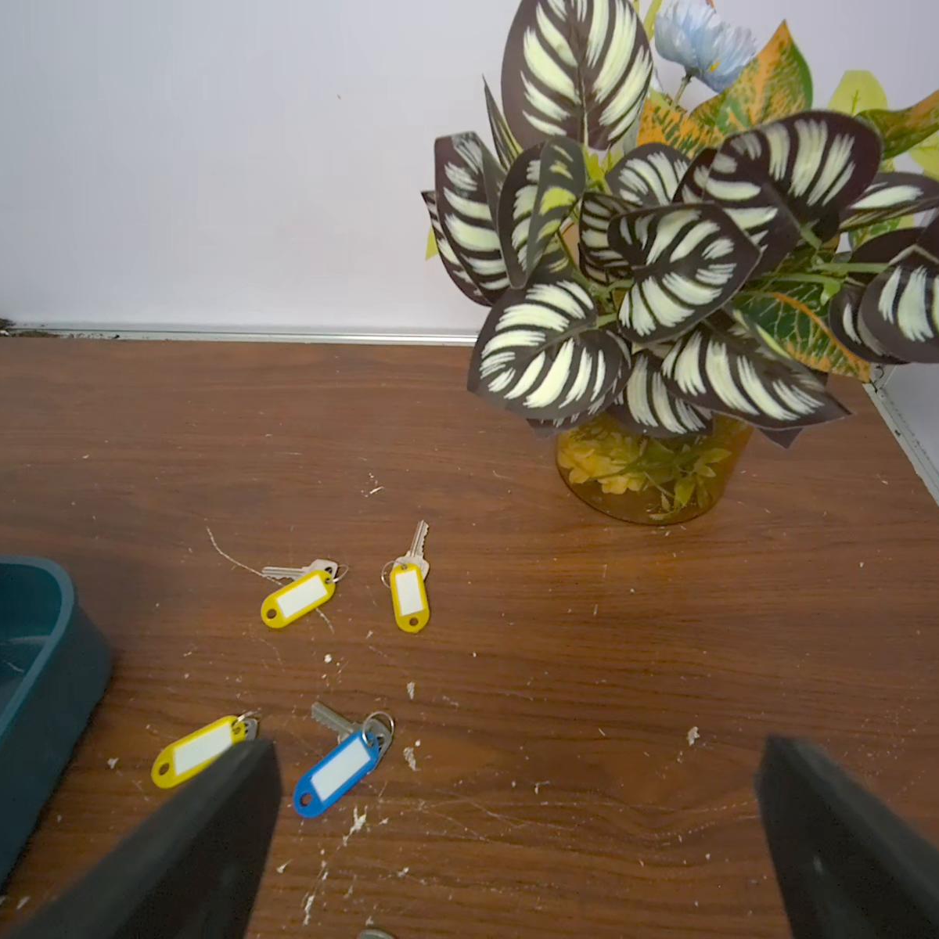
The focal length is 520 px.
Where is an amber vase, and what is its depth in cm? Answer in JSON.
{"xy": [648, 480], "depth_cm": 37.9}
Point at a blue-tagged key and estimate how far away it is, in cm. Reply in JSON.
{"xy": [350, 760], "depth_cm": 29.6}
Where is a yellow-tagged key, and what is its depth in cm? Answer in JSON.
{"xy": [178, 757], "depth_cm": 29.8}
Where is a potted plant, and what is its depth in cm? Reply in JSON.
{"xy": [695, 259], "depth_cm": 18.2}
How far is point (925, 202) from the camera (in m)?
0.181
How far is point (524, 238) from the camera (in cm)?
19.8
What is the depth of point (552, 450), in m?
0.470
